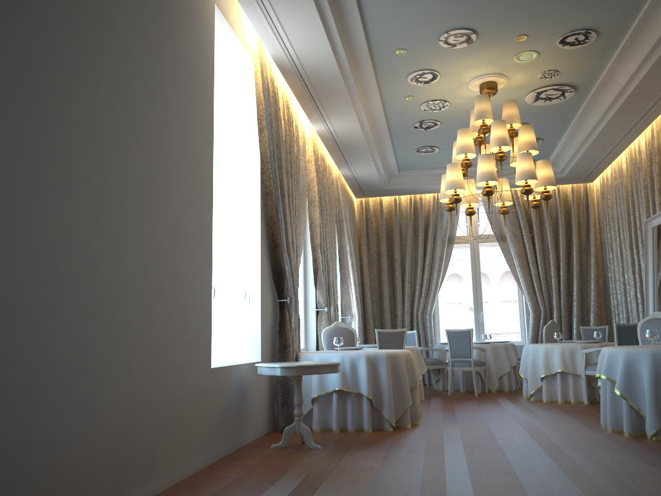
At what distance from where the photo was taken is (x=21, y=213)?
2652 millimetres

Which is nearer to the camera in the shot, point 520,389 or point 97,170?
point 97,170

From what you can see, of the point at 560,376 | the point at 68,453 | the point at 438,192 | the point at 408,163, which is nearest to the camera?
the point at 68,453

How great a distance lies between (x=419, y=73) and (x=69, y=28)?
5050 mm

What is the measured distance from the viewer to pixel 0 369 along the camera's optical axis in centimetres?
247

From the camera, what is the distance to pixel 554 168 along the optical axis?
444 inches

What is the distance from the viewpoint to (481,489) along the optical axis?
369 centimetres

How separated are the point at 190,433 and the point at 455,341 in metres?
6.25

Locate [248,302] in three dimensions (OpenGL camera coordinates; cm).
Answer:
(-89, -59, -621)

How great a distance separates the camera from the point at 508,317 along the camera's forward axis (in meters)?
18.3

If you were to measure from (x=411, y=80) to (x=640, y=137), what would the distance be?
4466 mm

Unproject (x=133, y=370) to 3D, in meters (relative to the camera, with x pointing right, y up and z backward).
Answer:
(-1.22, -0.76, -3.55)

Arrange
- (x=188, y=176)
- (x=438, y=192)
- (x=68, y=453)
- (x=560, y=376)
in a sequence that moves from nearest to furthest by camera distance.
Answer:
(x=68, y=453), (x=188, y=176), (x=560, y=376), (x=438, y=192)

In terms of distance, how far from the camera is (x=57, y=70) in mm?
2961

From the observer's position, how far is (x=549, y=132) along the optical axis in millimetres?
9578

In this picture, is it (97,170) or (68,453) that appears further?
(97,170)

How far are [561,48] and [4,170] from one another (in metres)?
6.28

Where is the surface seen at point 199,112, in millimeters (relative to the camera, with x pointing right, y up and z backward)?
(-1096, 1134, -4777)

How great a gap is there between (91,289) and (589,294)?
10.9 metres

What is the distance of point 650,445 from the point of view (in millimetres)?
4990

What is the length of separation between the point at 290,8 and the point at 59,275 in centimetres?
359

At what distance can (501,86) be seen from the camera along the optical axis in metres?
7.70

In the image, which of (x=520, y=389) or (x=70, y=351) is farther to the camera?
(x=520, y=389)
